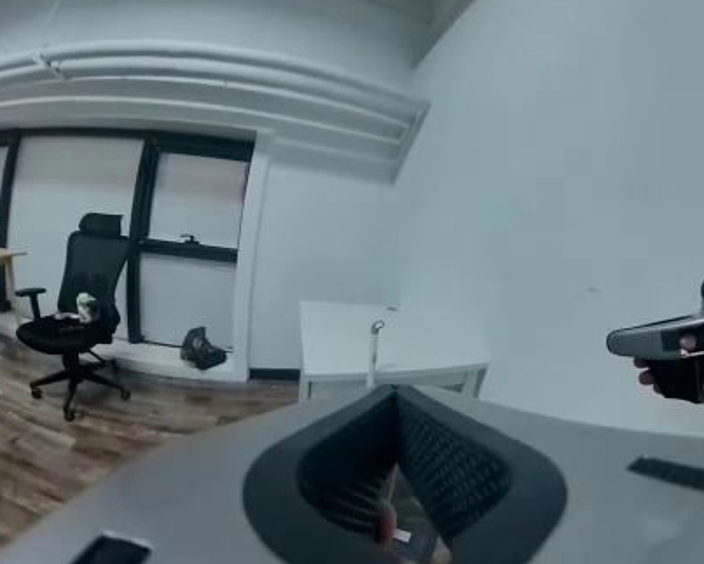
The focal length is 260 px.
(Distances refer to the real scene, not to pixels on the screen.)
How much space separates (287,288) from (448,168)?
1355 millimetres

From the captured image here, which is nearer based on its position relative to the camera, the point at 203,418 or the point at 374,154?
the point at 203,418

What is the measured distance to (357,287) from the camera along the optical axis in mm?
2031

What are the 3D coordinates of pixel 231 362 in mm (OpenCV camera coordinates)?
(-959, 639, 2035)

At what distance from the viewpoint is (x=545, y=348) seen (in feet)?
1.980

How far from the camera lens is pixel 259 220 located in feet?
5.935

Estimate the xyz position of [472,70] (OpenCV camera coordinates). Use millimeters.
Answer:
(554, -1029, 960)

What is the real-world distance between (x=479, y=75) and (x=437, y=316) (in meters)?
1.170

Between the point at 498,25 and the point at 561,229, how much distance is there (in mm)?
1036

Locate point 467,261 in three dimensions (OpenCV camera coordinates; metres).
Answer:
(0.461, -0.081, 0.992)

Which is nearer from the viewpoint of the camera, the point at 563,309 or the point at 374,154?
the point at 563,309

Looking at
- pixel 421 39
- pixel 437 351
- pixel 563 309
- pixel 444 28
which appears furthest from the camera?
pixel 421 39

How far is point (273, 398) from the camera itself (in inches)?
70.86

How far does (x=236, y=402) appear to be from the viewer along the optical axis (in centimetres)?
168.9

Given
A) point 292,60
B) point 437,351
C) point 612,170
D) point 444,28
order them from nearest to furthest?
1. point 612,170
2. point 437,351
3. point 292,60
4. point 444,28

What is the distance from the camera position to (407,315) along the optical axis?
140.4 cm

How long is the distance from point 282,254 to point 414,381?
1.396 meters

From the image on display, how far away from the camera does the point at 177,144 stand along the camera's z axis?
5.815 feet

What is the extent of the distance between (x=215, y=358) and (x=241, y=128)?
1697 mm

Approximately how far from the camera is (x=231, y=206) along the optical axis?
6.580ft

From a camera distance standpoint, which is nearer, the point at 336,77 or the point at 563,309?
the point at 563,309

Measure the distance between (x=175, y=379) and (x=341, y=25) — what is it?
2936 millimetres

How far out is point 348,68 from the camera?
160.6 centimetres
